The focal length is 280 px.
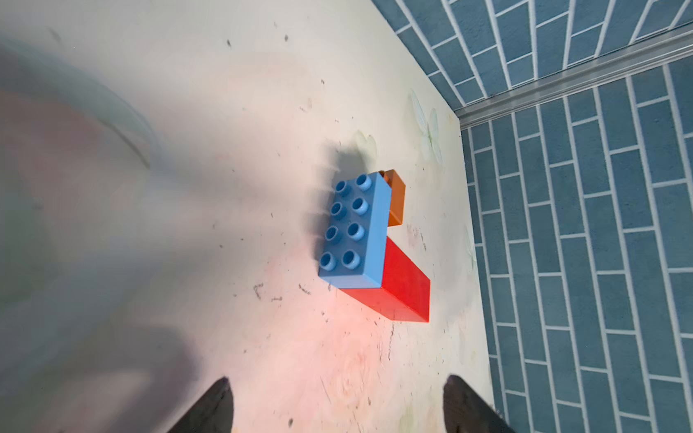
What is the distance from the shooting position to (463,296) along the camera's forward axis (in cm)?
40.8

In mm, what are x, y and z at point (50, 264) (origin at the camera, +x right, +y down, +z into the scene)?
(-80, 12, 72)

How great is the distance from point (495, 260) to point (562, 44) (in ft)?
1.16

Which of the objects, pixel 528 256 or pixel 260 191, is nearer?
pixel 260 191

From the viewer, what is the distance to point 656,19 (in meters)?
0.41

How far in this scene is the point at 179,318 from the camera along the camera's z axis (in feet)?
0.31

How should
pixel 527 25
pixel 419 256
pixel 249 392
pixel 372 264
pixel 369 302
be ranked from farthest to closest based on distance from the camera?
pixel 527 25 > pixel 419 256 > pixel 369 302 > pixel 372 264 > pixel 249 392

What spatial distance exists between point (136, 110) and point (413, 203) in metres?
0.24

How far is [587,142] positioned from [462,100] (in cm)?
22.2

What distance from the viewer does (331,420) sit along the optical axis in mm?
149

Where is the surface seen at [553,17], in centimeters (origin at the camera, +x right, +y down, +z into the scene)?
(26.6, -24.1, 37.3)

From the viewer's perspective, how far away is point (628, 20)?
1.313ft

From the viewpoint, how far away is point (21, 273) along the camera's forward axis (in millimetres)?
67

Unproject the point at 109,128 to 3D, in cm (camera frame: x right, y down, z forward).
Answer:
(-7.6, -2.6, 8.7)

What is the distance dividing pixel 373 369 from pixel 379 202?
0.11 m

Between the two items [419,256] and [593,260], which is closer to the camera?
[419,256]

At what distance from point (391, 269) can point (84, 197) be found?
0.450 ft

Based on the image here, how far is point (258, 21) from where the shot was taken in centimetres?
14.6

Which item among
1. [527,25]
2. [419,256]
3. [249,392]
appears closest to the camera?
[249,392]

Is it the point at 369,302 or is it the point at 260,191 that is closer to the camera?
the point at 260,191

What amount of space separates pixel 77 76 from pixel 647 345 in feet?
2.30

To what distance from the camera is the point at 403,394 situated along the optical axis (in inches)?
8.68

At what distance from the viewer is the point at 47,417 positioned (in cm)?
6.7
